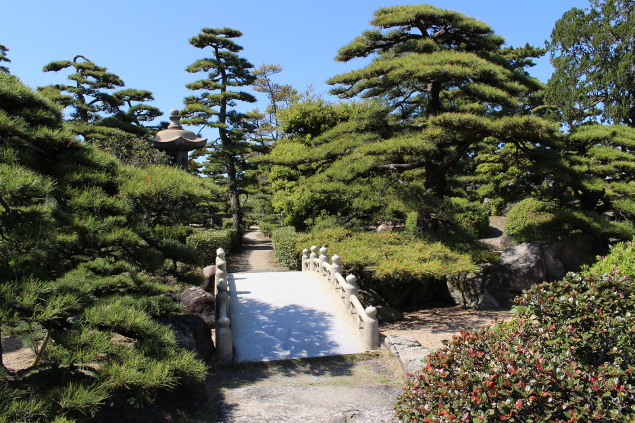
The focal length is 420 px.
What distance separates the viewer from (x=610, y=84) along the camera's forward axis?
14242mm

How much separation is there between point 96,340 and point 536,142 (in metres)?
9.50

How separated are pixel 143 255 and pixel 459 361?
3104 mm

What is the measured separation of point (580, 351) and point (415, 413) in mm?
1143

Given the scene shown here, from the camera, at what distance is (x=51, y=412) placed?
8.83 feet

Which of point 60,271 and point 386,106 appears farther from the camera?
point 386,106

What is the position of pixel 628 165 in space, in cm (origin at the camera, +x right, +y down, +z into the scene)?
(699, -104, 934)

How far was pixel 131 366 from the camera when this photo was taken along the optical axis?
9.59 ft

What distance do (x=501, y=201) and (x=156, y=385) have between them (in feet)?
58.5

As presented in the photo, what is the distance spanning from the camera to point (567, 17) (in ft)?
48.9

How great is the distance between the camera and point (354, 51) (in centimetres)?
927

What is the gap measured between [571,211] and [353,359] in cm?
649

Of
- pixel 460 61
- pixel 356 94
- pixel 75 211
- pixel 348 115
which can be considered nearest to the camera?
pixel 75 211

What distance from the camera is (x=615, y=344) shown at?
8.45 ft

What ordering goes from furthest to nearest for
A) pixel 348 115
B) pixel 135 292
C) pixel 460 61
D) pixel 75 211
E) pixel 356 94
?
pixel 348 115
pixel 356 94
pixel 460 61
pixel 135 292
pixel 75 211

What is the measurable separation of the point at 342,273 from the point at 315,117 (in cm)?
778

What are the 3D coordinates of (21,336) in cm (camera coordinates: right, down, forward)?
(-226, 95, 317)

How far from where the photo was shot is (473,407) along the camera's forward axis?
7.80ft

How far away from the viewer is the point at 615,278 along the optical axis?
2.72m

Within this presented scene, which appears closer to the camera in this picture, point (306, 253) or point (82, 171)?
point (82, 171)

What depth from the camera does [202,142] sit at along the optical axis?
9.04m

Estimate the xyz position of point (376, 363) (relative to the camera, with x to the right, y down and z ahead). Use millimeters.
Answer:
(779, 1997, 5483)

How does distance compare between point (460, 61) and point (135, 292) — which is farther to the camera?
point (460, 61)
